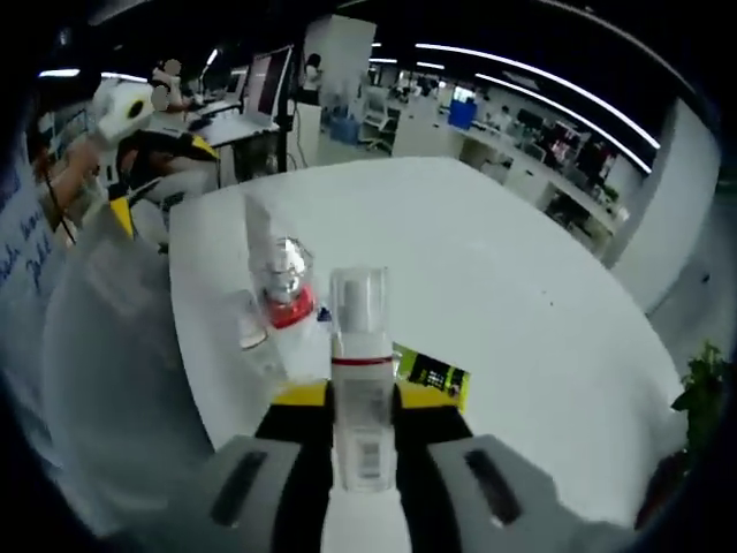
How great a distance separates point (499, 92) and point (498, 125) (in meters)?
0.752

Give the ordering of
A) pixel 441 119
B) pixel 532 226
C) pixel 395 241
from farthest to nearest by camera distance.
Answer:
pixel 441 119 → pixel 532 226 → pixel 395 241

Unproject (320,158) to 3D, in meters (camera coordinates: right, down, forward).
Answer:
(-0.553, -1.415, 2.653)

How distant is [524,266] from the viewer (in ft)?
1.544

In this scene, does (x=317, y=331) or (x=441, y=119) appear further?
(x=441, y=119)

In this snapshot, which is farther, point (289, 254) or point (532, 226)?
point (532, 226)

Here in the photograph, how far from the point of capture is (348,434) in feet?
0.306

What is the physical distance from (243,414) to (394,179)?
26.77 inches

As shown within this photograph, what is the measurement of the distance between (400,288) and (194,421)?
34.0cm

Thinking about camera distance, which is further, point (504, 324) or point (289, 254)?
point (504, 324)

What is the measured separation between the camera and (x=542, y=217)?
746 millimetres

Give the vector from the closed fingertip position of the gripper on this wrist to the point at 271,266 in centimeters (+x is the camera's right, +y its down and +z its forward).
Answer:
(-7.2, -6.1, 1.9)

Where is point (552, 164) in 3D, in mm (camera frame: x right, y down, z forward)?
(2484, -1488, 2267)

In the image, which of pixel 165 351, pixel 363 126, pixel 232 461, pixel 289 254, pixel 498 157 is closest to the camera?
pixel 232 461

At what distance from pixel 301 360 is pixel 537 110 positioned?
539.8 cm

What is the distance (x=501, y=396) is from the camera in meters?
0.255

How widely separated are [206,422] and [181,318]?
15.5 cm

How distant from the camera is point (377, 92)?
2680 mm

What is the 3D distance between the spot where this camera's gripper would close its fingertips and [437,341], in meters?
0.204

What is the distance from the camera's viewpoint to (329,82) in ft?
9.859

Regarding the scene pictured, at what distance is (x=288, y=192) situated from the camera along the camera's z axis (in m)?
0.538

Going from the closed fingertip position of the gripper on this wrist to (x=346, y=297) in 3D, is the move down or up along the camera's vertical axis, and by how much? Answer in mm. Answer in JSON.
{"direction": "up", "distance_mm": 46}

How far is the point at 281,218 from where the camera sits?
1.512ft

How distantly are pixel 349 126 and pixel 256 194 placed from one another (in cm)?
314.2

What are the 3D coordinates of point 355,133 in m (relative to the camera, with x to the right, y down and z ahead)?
(-0.160, -2.043, 3.047)

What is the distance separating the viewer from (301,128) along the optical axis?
175.4 cm

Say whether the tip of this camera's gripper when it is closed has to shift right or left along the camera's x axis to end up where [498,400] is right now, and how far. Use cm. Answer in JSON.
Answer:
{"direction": "right", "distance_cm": 16.0}
